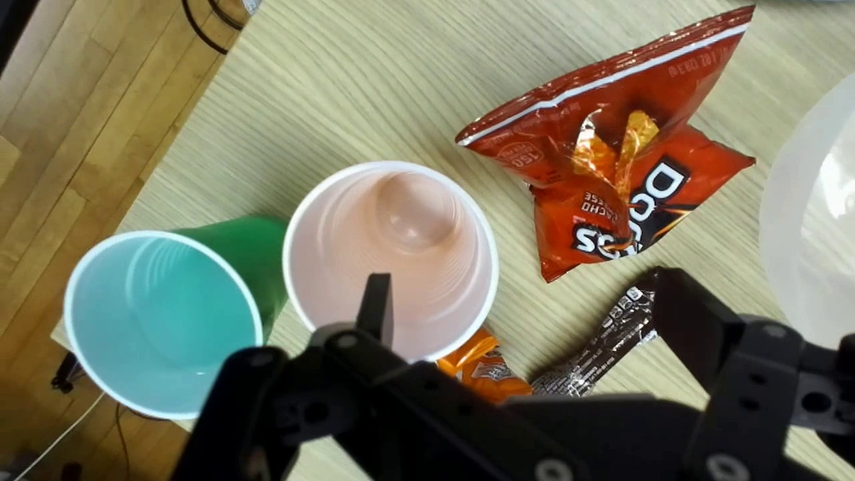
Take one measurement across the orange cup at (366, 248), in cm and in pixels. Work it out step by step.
True size ≈ 9.0 cm
Edges: (289, 225), (496, 288)
Size in pixels = √((496 − 289)² + (288 − 225)²) = 216 px
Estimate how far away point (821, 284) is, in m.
0.32
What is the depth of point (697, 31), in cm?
19.6
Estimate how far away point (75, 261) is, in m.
1.20
